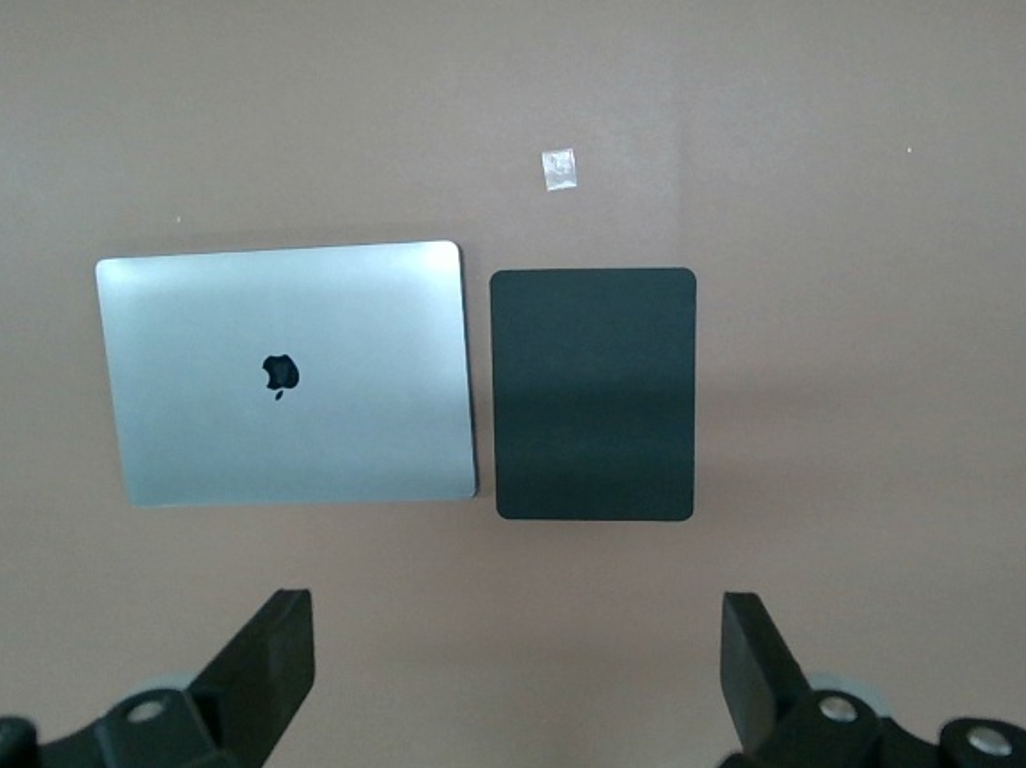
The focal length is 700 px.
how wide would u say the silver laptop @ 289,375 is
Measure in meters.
That'd be about 0.208 meters.
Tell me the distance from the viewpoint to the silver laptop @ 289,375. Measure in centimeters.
Around 56.4 centimeters.
